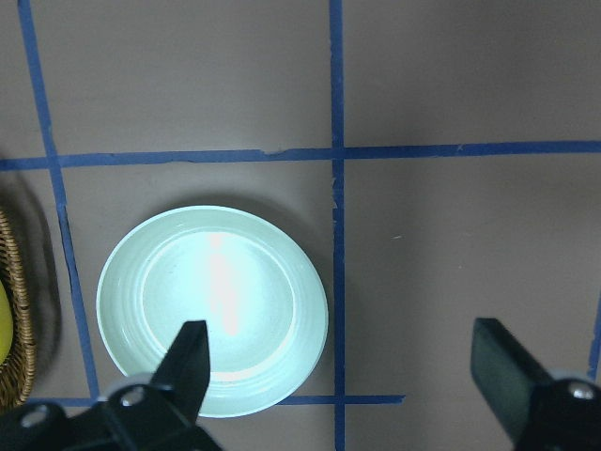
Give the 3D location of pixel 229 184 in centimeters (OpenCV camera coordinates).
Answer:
(-6.6, -3.4, 37.1)

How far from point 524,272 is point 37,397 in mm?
478

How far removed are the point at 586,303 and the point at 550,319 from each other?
0.034 meters

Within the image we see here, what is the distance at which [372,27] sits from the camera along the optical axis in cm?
33.7

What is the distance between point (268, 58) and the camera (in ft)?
1.129

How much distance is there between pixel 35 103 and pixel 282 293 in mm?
257

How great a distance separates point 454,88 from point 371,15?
3.42 inches

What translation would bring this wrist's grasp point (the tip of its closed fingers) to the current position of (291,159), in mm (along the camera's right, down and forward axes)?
(-25, -93, 205)

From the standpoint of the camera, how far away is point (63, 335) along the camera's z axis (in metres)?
0.411

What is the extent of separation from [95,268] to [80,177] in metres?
0.082

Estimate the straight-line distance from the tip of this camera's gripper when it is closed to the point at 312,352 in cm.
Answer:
24.0

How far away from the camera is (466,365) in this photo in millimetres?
413

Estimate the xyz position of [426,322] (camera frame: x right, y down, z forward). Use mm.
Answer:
(109, 90, 402)

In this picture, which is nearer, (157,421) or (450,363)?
(157,421)

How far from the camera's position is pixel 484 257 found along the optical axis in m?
0.385

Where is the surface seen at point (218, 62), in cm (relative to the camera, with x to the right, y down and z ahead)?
(-7.1, -12.7, 34.5)

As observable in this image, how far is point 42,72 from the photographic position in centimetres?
34.9

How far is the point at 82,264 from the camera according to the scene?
39.2 cm

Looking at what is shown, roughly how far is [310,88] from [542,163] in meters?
0.201

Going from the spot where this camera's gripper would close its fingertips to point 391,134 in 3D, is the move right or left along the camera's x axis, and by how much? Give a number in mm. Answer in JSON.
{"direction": "right", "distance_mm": 56}

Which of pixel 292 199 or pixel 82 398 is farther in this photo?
pixel 82 398

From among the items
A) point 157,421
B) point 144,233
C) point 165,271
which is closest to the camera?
point 157,421

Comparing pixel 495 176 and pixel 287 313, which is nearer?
pixel 495 176

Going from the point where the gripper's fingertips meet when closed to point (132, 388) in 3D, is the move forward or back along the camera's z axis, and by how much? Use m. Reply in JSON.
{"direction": "back", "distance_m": 0.057}

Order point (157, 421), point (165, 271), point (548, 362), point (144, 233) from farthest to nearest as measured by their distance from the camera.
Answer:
point (548, 362) → point (165, 271) → point (144, 233) → point (157, 421)

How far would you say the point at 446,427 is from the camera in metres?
0.432

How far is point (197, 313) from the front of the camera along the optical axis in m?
0.395
